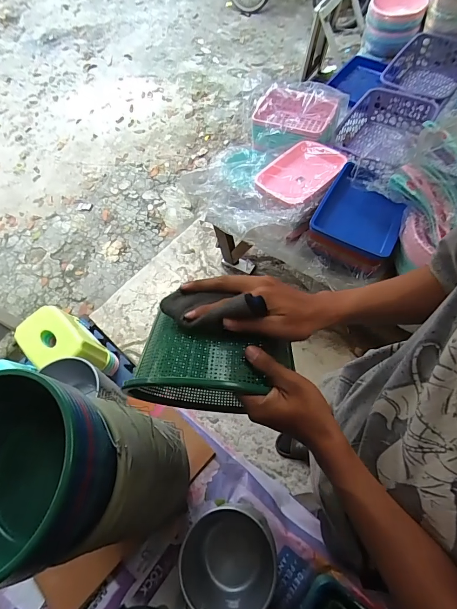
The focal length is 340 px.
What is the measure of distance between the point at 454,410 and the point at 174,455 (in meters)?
0.55

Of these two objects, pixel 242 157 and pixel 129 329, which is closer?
pixel 242 157

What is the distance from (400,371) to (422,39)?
180.1 cm

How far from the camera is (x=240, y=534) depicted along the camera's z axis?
2.596 ft

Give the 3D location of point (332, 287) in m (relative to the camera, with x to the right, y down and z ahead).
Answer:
(0.369, -0.060, 1.201)

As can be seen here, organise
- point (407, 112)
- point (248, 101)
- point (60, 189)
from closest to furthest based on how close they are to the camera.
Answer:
1. point (248, 101)
2. point (407, 112)
3. point (60, 189)

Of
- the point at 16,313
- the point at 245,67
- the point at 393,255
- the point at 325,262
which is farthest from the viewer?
the point at 245,67

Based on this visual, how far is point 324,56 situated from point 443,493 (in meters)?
2.70

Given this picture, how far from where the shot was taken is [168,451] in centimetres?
68.6

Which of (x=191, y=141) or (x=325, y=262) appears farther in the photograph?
(x=191, y=141)

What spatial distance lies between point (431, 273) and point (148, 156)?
7.144 ft

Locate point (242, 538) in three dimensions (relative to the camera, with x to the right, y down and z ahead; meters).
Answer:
(0.033, 0.542, 0.785)

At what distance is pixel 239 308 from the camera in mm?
379

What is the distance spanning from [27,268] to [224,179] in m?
1.33

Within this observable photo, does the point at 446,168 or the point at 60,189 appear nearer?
the point at 446,168

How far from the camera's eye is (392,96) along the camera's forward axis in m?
1.45

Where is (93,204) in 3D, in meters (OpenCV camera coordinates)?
(-0.839, -0.625, 2.108)

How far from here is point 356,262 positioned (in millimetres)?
1093

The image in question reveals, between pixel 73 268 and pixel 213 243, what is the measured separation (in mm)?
799

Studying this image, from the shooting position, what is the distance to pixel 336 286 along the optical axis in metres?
1.19

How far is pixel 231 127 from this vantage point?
2263 mm

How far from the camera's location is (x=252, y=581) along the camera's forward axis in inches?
28.32

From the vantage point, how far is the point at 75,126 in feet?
7.80
